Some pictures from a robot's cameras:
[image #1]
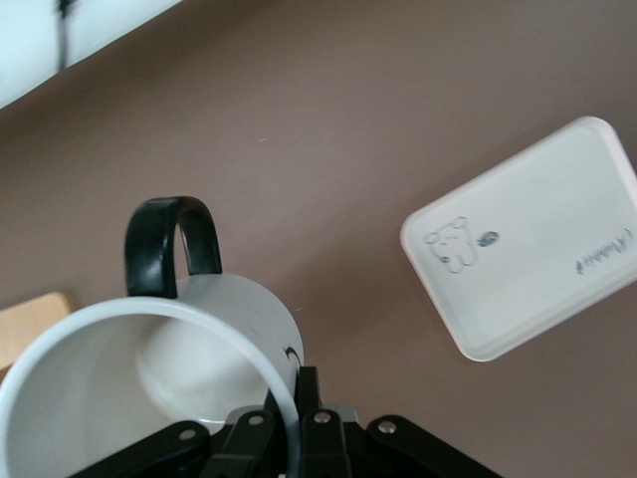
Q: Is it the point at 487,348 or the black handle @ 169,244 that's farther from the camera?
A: The point at 487,348.
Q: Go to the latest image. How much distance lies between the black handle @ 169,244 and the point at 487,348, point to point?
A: 48.5 cm.
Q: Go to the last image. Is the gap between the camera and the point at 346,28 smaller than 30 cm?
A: No.
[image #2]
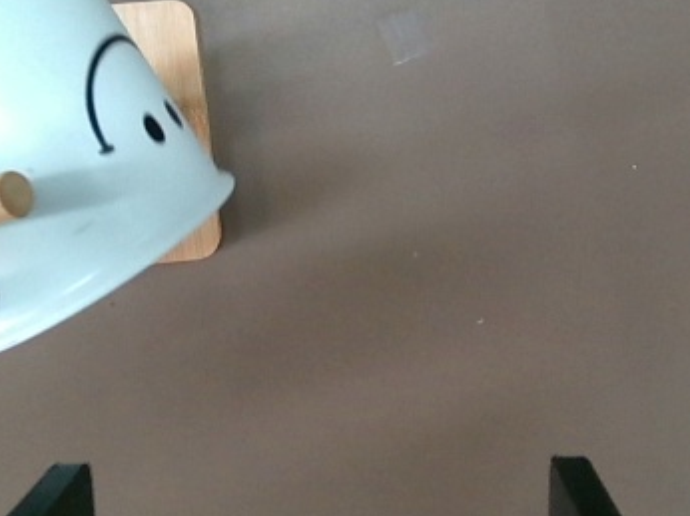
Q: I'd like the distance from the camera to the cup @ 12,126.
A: 19.5 cm.
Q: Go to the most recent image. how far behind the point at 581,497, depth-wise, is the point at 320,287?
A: 37.2 cm.
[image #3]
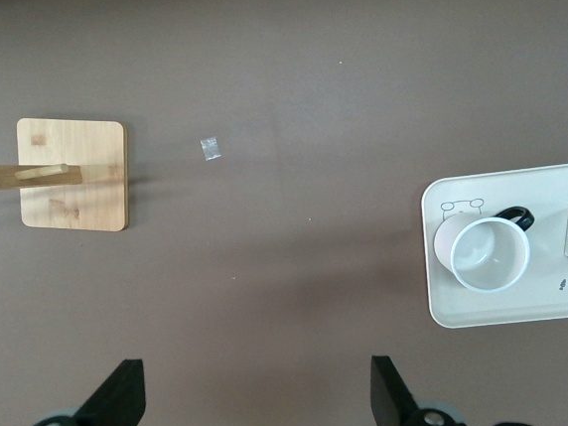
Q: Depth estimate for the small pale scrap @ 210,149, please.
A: 55.4 cm.
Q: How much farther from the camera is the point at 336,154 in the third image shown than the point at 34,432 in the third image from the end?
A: 41.5 cm.
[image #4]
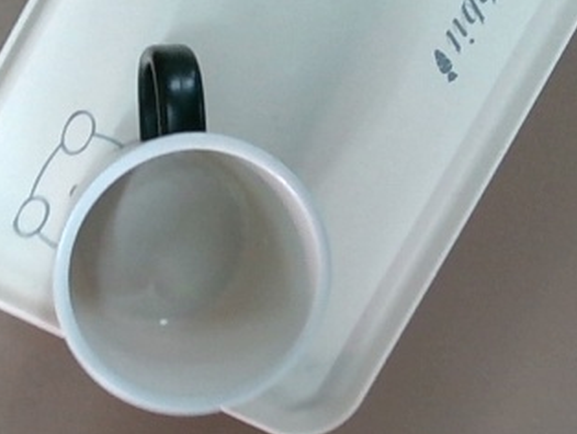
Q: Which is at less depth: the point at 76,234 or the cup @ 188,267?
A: The point at 76,234.
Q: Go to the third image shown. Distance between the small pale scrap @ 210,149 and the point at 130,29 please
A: 20.0 cm.
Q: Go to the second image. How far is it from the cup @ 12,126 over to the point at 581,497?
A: 15.7 cm.
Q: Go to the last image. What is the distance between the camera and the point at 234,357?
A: 27.3 cm.
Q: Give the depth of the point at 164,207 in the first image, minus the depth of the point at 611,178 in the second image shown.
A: -35.9 cm.
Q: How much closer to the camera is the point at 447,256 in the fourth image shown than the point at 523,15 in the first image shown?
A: 11.8 cm.
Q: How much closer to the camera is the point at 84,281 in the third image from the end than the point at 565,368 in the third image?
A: 35.7 cm.
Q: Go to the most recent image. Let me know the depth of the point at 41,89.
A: 29.3 cm.
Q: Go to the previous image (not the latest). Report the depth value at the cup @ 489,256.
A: 54.8 cm.
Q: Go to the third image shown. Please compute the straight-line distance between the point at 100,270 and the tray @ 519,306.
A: 62.8 cm.
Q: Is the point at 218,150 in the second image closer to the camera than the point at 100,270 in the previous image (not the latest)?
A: Yes.
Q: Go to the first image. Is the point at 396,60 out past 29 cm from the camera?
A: Yes.
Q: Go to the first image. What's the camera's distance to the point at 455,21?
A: 48.2 cm.
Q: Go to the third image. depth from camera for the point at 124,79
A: 55.0 cm.
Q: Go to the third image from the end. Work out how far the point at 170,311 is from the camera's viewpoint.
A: 50.6 cm.
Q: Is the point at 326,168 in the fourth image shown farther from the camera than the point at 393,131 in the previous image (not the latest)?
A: No.
